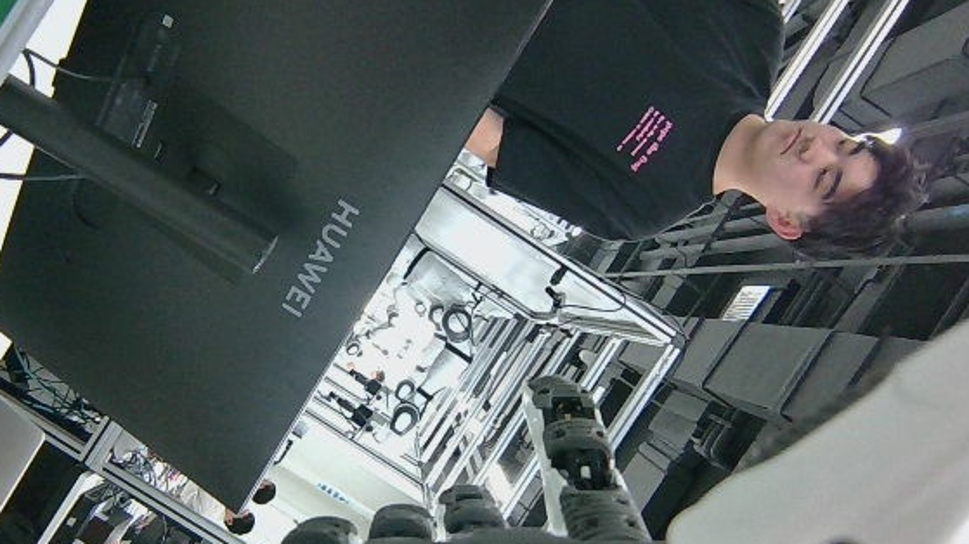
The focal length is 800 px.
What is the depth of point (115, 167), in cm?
56.3
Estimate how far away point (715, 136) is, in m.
1.303
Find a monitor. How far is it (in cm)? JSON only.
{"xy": [307, 63], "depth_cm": 58.9}
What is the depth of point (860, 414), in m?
0.082
